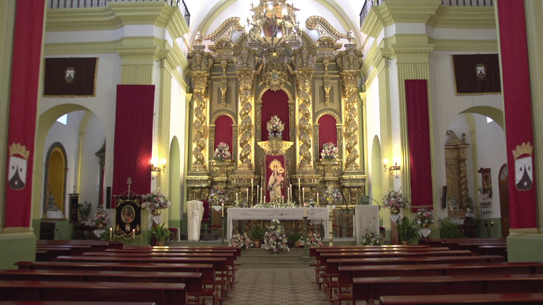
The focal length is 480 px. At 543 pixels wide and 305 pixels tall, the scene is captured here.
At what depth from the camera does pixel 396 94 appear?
577 inches

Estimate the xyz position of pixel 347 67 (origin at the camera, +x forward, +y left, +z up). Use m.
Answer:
(19.48, -3.05, 3.43)

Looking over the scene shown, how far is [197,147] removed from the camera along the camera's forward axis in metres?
19.3

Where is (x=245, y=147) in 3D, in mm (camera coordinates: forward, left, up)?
(19266, 1041, 203)

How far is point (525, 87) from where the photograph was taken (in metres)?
8.28

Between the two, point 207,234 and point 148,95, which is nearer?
point 148,95

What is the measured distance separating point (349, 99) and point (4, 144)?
1401 centimetres

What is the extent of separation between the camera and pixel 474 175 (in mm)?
18844

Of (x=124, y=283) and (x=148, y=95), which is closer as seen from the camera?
(x=124, y=283)

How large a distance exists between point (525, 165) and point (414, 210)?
19.3ft

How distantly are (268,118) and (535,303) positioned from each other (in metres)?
16.5

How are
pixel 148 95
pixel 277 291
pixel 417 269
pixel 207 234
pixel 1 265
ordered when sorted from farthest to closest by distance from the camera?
1. pixel 207 234
2. pixel 148 95
3. pixel 277 291
4. pixel 1 265
5. pixel 417 269

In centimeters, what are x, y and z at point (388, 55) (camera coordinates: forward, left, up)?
(1508, -365, 304)

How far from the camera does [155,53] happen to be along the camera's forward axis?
14984mm

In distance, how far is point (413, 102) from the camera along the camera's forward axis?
565 inches

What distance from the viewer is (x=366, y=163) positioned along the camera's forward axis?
63.1 ft

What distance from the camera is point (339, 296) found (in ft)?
21.4

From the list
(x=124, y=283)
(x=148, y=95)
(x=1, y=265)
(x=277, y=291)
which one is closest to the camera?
(x=124, y=283)

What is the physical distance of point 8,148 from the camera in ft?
25.8

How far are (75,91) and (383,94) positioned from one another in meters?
9.70

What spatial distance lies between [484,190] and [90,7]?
1528cm

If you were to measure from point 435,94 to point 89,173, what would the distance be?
13.3 metres

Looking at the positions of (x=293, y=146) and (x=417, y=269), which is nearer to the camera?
(x=417, y=269)
